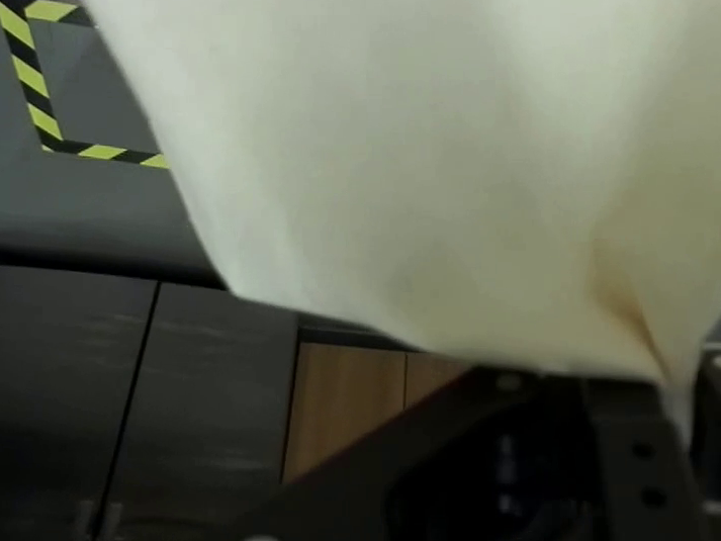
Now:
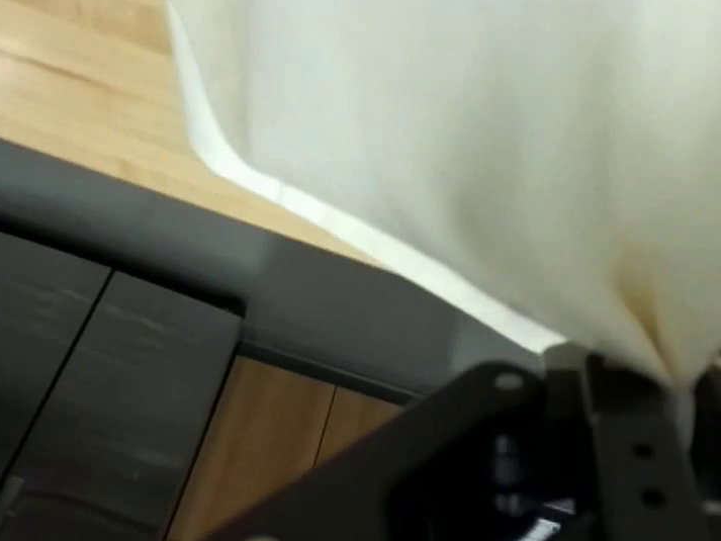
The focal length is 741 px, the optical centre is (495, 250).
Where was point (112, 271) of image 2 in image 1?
[158, 284]
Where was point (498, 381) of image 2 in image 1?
on the gripper
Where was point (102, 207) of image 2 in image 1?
[132, 223]
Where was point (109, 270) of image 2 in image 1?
[155, 284]
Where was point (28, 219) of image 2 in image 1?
[62, 252]
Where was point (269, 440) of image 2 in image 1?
[351, 423]
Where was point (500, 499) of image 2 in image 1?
on the gripper
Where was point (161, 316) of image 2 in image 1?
[216, 321]
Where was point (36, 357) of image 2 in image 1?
[104, 385]
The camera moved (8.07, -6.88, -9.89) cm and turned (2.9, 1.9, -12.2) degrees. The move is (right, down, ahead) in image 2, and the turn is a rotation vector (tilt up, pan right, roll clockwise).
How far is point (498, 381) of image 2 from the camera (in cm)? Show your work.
In image 1: it moves with the camera, so can't triangulate
Depth ≈ 11.8 cm
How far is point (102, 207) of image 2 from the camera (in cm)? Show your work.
In image 1: (132, 223)
Lens distortion: small
Corrected for the turn = (132, 223) rotated by (-2.9, -1.9, 12.2) degrees = (113, 180)
Disparity in y = 180 − 207 = -27 px
Pixels from centre = 180 − 250 = -70 px
Depth = (focal length × move down − pixels from centre × move ahead) / disparity = (741 × (-6.88) − (-70) × (-9.89)) / (-27) = (-5098.08 − 692.3) / (-27) = -5790.38 / (-27) = 214.5 cm
